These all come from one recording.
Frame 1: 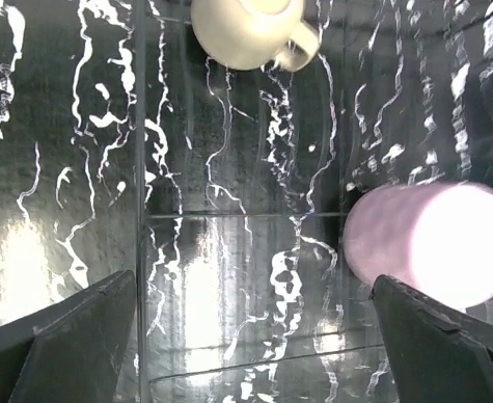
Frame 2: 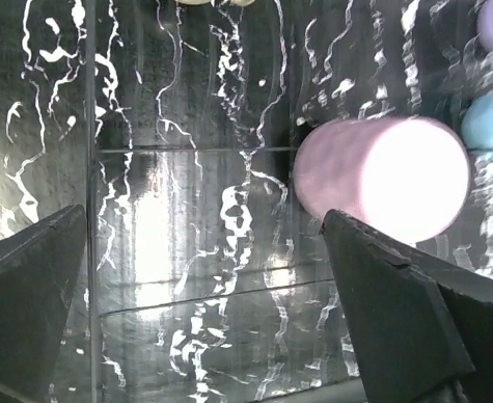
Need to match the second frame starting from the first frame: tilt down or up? Down
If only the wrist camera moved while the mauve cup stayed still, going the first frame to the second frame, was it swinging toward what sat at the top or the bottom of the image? The bottom
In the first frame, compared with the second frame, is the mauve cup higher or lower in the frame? Lower
